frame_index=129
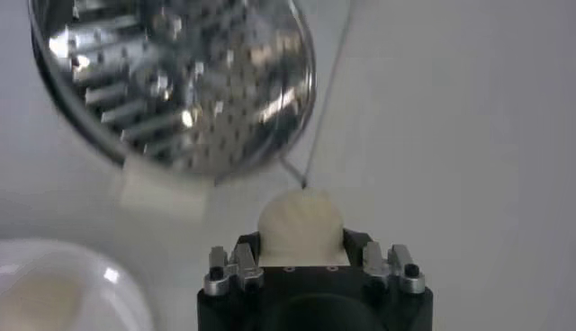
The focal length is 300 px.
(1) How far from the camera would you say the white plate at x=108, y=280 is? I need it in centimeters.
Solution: About 40.1 centimeters.
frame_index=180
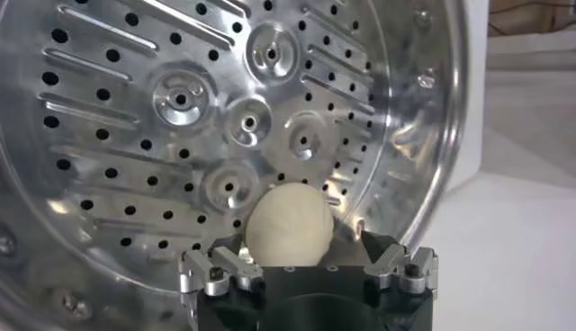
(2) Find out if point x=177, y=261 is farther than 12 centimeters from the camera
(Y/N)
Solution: Y.
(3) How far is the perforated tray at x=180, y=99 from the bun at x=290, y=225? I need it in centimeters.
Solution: About 12.2 centimeters.
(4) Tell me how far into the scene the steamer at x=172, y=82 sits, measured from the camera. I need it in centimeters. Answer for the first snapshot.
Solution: About 35.0 centimeters.
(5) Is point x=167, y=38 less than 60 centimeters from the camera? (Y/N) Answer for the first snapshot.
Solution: Y.
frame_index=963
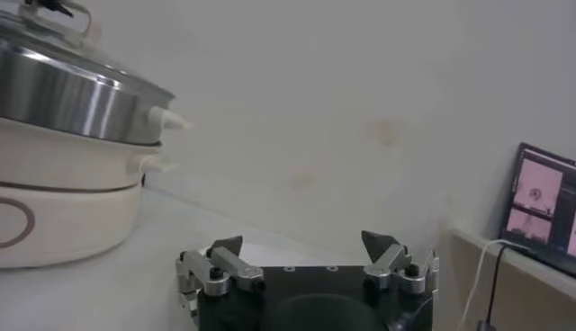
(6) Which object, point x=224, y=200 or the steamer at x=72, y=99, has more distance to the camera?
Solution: Point x=224, y=200.
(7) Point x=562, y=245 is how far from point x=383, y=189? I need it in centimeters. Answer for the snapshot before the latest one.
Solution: About 42.2 centimeters.
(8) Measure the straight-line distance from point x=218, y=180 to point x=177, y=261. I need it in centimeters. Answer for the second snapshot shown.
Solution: About 6.9 centimeters.
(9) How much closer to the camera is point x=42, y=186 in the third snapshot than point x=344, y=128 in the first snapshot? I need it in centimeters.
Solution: 36.5 centimeters.
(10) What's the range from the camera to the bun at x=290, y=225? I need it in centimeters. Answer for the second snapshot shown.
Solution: About 23.5 centimeters.
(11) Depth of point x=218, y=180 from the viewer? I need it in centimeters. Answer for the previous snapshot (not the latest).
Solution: About 22.1 centimeters.
